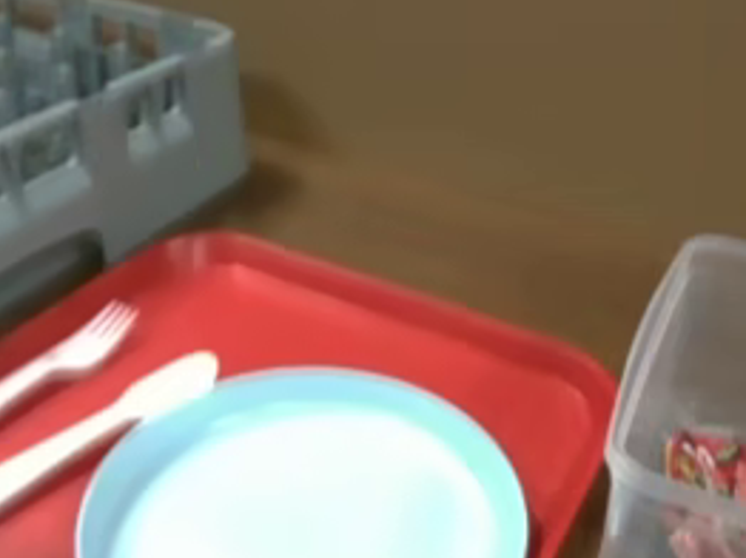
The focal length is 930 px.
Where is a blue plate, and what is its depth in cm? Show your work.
Position in the image: (306, 528)
Edge pixels: (78, 539), (525, 539)
Apparent span = 525 - 78 = 447 px
Actual span ~ 18.1 cm
Distance = focal length * actual span / apparent span = 930 * 18.1 / 447 = 37.7 cm
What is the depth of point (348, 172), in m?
0.697
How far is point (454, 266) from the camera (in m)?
0.599
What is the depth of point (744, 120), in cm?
58.1
